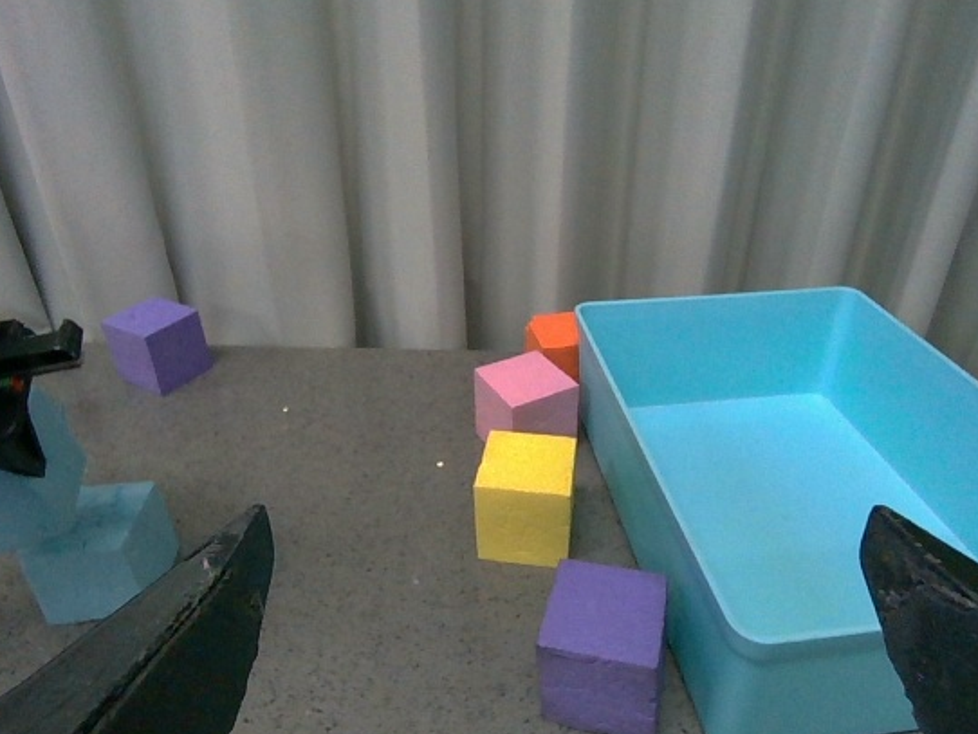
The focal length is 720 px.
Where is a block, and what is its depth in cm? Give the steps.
Pixel: (603, 626)
Edges: (591, 731), (612, 566)
Apparent size = √((612 − 591)² + (731 − 566)²) = 166 px
Physical size ≈ 8.2 cm
Depth = focal length × physical size ÷ apparent size = 720 × 8.2 ÷ 166 = 35.6 cm
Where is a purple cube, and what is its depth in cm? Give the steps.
Pixel: (157, 345)
Edges: (116, 362), (200, 330)
Apparent size = √((200 − 116)² + (362 − 330)²) = 90 px
Physical size ≈ 8.0 cm
Depth = focal length × physical size ÷ apparent size = 720 × 8.0 ÷ 90 = 64.0 cm
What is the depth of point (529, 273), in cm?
71.4
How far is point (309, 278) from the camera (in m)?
0.688
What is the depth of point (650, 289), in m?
0.733
